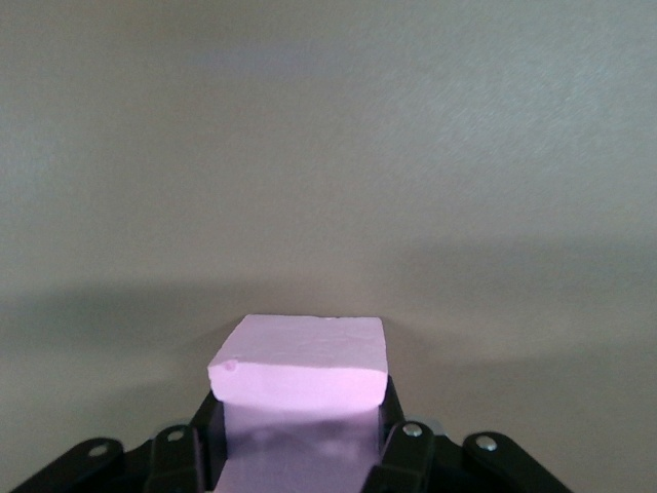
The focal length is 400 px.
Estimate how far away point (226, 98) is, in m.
0.183
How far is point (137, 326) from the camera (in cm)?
19.7
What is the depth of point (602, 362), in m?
0.193
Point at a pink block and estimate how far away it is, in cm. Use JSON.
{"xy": [285, 364], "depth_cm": 12.7}
